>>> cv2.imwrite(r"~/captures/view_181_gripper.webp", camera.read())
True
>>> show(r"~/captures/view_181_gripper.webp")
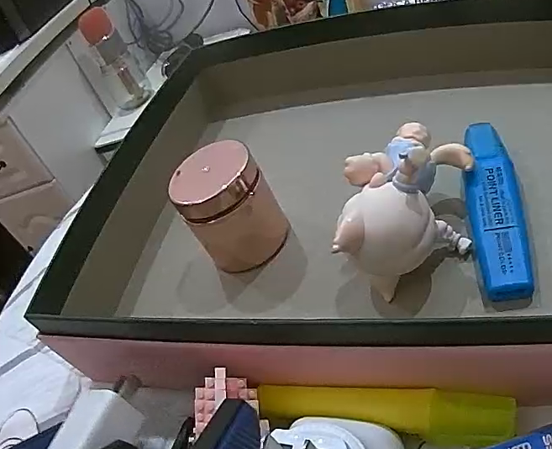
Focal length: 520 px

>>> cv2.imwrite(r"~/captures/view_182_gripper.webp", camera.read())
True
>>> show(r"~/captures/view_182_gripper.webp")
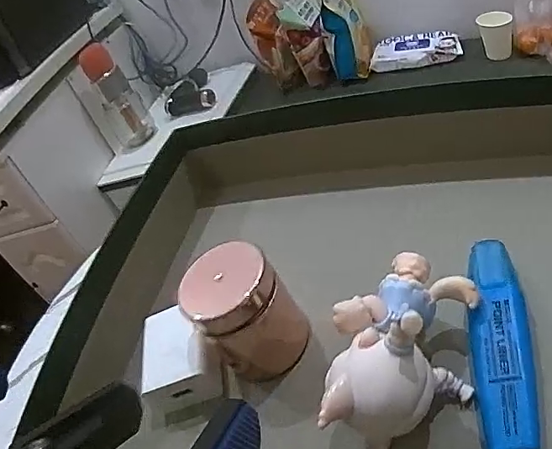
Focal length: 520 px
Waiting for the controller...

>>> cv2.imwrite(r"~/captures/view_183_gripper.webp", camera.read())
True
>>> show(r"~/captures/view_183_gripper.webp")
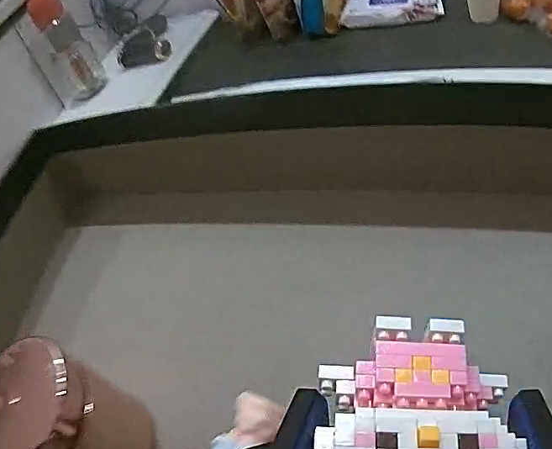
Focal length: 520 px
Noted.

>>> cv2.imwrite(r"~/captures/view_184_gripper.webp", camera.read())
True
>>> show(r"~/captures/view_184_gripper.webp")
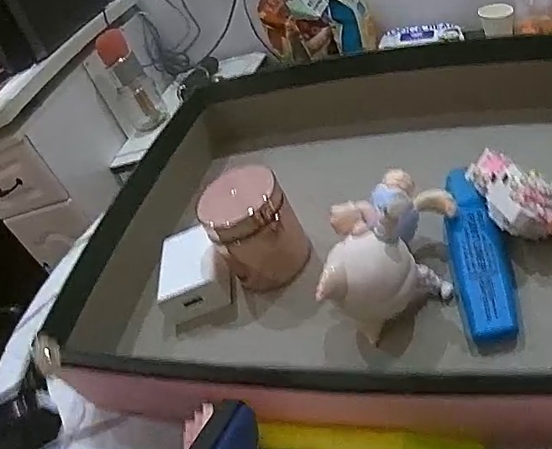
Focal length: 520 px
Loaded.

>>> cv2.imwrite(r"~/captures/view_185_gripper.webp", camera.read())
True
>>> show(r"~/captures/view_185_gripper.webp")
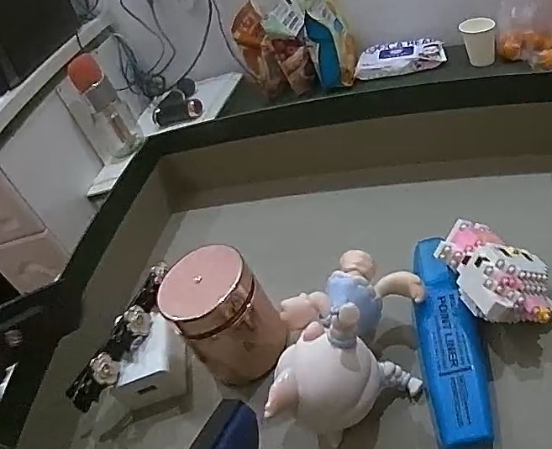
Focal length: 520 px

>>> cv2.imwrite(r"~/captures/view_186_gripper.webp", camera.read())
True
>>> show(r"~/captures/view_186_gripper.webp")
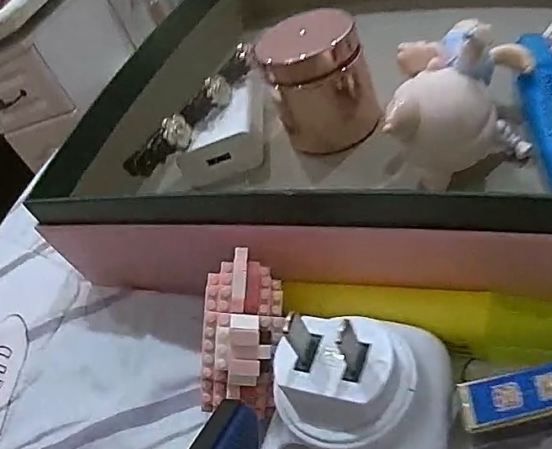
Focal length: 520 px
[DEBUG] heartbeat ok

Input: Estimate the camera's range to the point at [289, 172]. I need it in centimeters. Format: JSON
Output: {"answer_cm": 24.3}
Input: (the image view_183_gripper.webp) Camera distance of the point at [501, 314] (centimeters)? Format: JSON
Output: {"answer_cm": 16.7}
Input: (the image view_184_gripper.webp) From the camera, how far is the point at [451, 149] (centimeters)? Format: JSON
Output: {"answer_cm": 31.2}
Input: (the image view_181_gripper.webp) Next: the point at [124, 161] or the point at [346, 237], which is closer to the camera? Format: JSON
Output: {"answer": "point at [346, 237]"}
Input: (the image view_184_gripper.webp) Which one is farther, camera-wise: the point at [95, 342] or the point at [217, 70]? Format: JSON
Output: {"answer": "point at [217, 70]"}
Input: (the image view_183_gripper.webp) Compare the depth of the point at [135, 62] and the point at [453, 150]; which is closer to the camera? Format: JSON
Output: {"answer": "point at [453, 150]"}
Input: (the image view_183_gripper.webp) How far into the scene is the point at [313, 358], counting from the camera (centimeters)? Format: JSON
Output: {"answer_cm": 18.3}
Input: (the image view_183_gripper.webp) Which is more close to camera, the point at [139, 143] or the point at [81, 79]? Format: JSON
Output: {"answer": "point at [139, 143]"}
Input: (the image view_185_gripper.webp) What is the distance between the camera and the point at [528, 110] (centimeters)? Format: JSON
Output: {"answer_cm": 26.2}
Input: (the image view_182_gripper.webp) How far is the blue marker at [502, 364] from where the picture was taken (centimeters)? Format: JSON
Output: {"answer_cm": 18.8}
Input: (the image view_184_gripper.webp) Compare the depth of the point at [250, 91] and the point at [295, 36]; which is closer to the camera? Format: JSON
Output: {"answer": "point at [250, 91]"}
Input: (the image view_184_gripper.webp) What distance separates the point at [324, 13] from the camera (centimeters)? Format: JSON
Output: {"answer_cm": 109.3}
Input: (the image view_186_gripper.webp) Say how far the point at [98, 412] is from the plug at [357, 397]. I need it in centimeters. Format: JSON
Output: {"answer_cm": 13.5}
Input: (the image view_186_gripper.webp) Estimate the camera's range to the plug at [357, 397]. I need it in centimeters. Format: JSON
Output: {"answer_cm": 11.2}
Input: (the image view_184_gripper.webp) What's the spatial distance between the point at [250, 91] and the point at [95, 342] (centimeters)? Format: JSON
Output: {"answer_cm": 20.9}
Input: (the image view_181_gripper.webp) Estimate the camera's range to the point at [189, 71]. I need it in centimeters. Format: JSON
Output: {"answer_cm": 37.5}
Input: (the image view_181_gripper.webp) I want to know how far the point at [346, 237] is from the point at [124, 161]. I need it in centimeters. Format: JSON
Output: {"answer_cm": 17.6}
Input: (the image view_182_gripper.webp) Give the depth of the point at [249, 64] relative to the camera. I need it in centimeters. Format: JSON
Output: {"answer_cm": 127.5}
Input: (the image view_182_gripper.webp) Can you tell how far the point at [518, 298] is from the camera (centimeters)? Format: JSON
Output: {"answer_cm": 20.5}
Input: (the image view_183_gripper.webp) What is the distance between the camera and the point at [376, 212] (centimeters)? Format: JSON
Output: {"answer_cm": 21.3}
